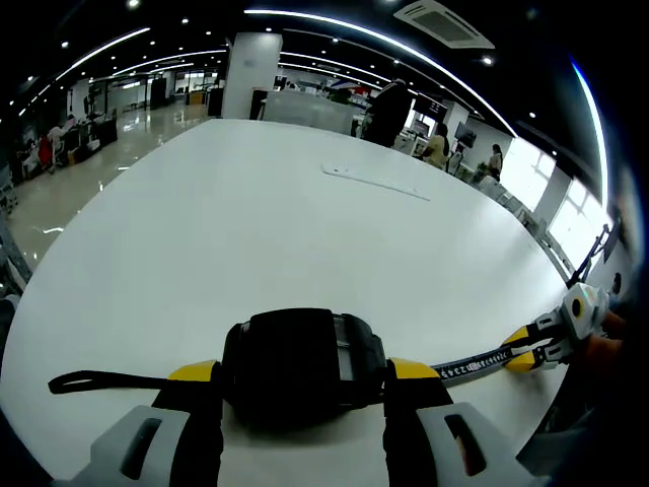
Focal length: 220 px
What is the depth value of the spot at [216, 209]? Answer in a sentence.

Its depth is about 0.262 m.

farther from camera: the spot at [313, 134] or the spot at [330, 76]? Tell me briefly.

The spot at [330, 76].

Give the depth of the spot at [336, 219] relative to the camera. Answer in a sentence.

It's roughly 0.307 m from the lens.

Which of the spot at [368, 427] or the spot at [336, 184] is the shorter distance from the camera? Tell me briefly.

Going with the spot at [368, 427].

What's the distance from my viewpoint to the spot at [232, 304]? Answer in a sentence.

That's 0.173 m.

